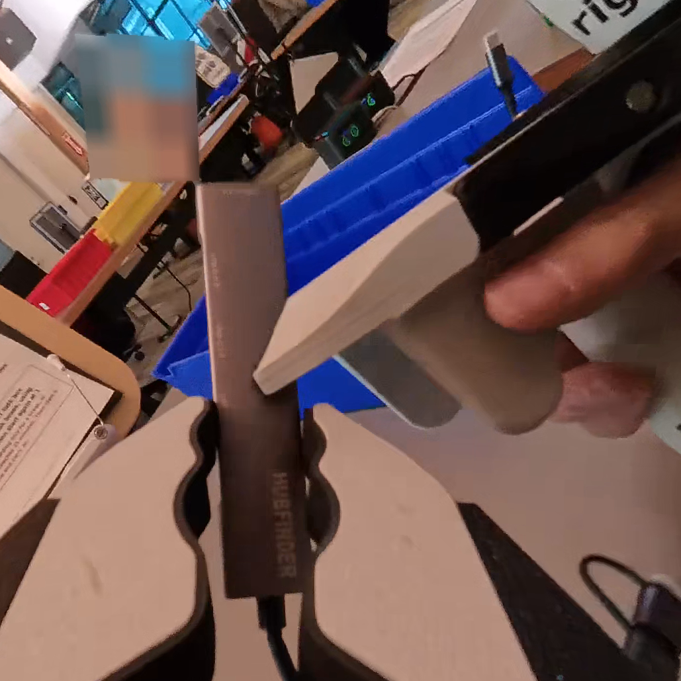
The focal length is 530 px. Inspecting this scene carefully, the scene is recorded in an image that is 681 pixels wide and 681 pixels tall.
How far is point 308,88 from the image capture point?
346.4cm

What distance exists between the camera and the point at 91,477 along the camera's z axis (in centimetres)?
9.0

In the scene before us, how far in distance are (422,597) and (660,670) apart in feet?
0.53

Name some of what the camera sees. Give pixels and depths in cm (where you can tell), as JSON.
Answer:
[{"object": "blue bin", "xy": [364, 223]}, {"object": "loose cable", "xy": [646, 615]}, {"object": "slim dark metal hub", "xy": [252, 367], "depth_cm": 13.0}]

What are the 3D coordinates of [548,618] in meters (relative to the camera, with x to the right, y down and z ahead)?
(0.028, 0.039, 0.071)

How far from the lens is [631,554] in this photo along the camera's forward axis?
22.3 centimetres

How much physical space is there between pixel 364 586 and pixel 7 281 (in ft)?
9.73

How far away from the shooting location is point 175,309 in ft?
13.86

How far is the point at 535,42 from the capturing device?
67.9 centimetres

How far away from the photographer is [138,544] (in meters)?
0.07

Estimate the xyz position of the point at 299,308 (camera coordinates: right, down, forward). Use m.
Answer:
(-0.011, -0.006, 0.128)

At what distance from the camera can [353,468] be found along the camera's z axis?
0.326ft

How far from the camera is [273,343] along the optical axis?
0.13m
